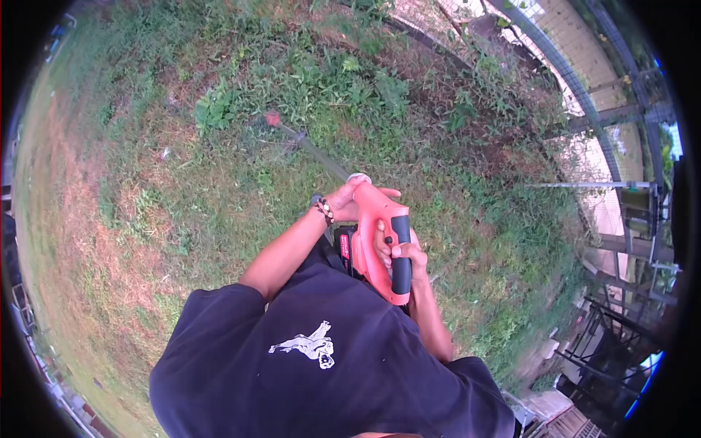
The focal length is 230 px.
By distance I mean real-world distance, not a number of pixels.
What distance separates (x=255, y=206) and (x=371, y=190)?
103.5 centimetres

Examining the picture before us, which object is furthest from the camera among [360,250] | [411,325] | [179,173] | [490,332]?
[490,332]

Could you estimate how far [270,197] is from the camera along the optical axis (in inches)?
48.94

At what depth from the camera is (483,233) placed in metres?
1.400

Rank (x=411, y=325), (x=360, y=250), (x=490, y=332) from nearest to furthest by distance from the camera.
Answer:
(x=411, y=325), (x=360, y=250), (x=490, y=332)

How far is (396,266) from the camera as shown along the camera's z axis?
0.360 meters

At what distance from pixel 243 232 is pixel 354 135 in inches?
34.82

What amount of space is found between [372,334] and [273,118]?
112.8cm

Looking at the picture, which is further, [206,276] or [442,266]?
[442,266]

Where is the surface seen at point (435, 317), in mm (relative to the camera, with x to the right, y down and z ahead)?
(175, 200, 370)

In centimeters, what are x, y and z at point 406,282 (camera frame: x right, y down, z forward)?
(10.4, 11.8, 35.3)

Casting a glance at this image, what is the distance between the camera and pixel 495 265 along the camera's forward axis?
1.394 metres

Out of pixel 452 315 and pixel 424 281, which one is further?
pixel 452 315

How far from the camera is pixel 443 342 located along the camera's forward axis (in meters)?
0.356

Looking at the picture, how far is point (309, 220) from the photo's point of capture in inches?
17.50

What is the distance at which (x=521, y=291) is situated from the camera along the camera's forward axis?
1.419 meters

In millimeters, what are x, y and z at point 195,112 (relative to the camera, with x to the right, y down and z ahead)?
(-940, -628, 1087)

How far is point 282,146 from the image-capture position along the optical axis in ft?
3.984

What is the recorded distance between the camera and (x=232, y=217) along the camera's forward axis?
1227 millimetres

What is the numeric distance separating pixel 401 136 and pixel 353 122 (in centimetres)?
30.9

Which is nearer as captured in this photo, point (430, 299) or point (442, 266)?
point (430, 299)

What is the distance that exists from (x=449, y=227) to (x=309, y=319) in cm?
130.0

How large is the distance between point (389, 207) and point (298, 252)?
0.187 meters
